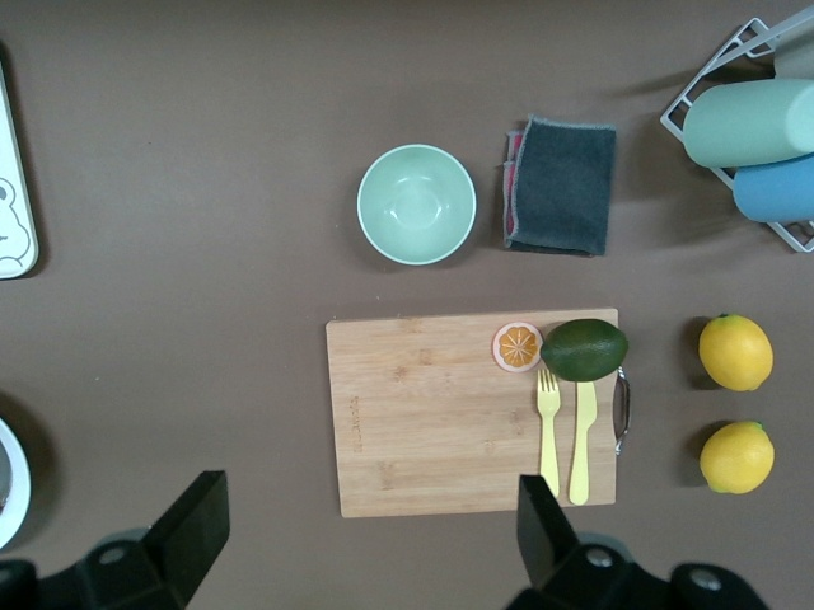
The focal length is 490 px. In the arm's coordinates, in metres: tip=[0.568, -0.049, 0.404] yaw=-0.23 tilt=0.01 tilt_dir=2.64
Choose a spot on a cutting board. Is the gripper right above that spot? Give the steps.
Cutting board: pixel (436, 428)
Where the gripper would land: (401, 320)
Offset right in the image ≈ 0.040 m
Offset up in the image ≈ -0.129 m
Image right, in the arm's axes = (cos(yaw), sin(yaw)) = (cos(-0.23), sin(-0.23)) = (0.974, -0.228)
Image up, in the arm's axes = (-sin(yaw), cos(yaw)) = (0.228, 0.974)
Move = offset right · image right + offset up · image up = 0.040 · (0.974, -0.228) + (-0.129) · (0.228, 0.974) = (0.010, -0.135) m
Target = tip + move = (0.568, -0.049) + (0.010, -0.135) = (0.578, -0.184) m
Distance to move = √(0.010² + (-0.135)²) = 0.135 m
Lined up (within 0.02 m)? 0.135 ≥ 0.02, so no
